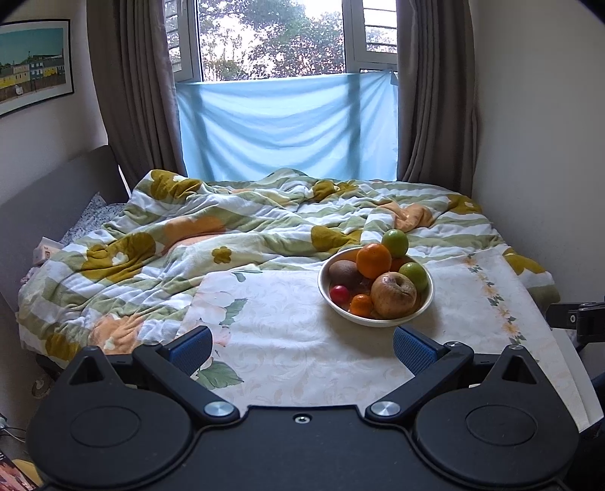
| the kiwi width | 5.9 centimeters. |
